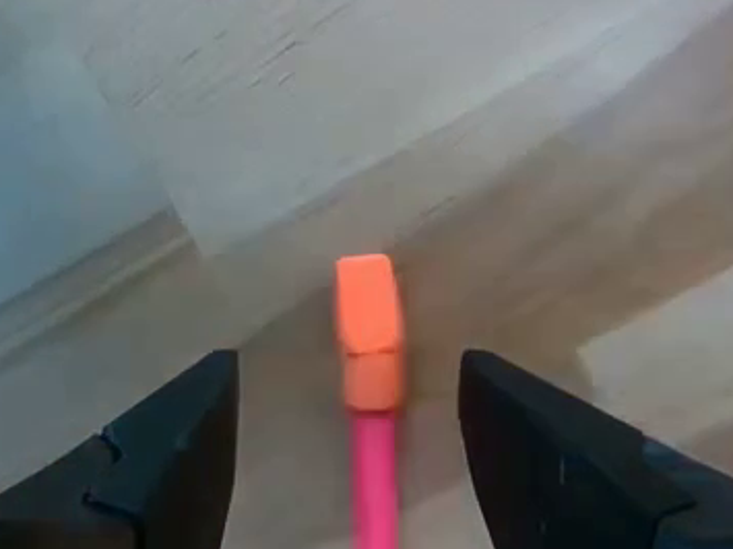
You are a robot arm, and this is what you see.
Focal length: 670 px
* **fingertips to the salmon-pink pencil seen at [370, 323]:** 1.1 cm
